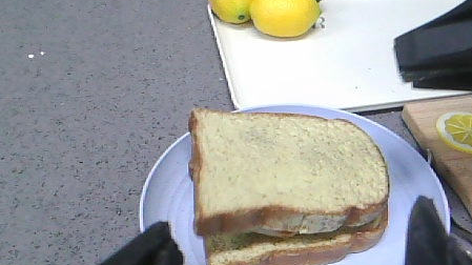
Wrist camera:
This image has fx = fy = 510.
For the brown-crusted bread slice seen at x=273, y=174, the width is fourteen centimetres.
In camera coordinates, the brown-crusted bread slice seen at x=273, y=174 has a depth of thirty-five centimetres.
